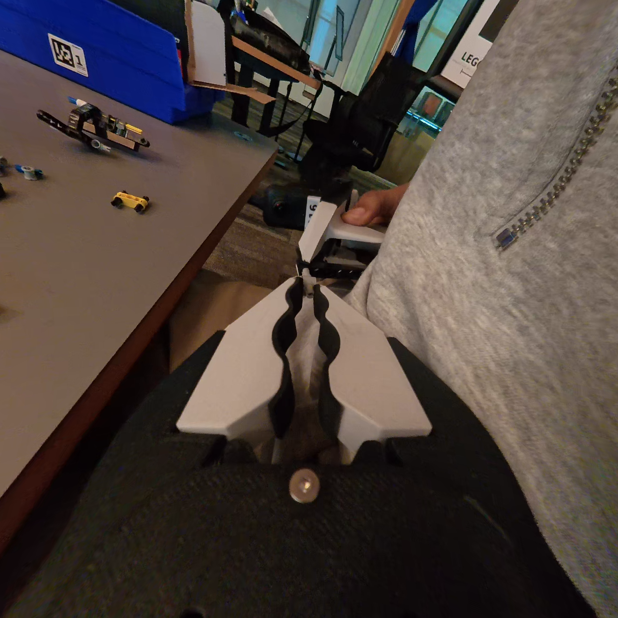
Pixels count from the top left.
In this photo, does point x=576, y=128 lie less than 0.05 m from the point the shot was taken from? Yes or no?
No.
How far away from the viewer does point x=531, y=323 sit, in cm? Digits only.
8.3
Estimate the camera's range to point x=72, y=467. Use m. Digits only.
0.146
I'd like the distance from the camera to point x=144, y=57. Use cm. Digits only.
33.6
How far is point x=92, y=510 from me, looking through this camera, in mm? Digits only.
50
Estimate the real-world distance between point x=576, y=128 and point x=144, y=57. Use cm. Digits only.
47.5
